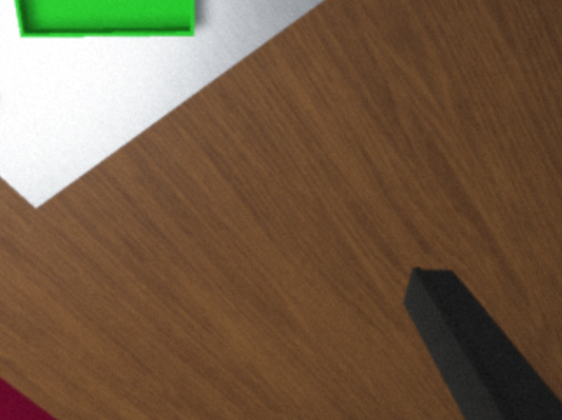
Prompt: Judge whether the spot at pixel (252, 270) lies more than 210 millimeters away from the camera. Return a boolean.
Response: true

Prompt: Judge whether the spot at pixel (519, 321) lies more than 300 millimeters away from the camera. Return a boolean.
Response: true

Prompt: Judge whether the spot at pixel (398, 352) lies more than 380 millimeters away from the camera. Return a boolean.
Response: true

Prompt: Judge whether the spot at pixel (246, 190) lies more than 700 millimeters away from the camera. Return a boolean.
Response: false

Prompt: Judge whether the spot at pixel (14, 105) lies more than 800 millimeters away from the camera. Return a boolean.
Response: false

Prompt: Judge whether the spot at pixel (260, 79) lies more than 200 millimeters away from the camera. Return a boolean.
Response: true

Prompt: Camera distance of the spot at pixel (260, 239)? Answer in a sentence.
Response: The spot at pixel (260, 239) is at a depth of 456 millimeters.

